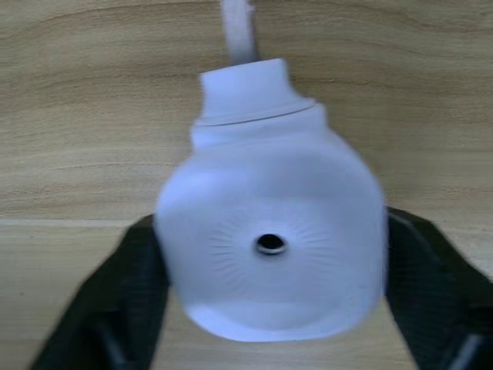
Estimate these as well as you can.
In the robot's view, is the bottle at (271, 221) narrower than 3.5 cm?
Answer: nope
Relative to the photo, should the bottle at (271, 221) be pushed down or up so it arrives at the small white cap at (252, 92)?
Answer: up
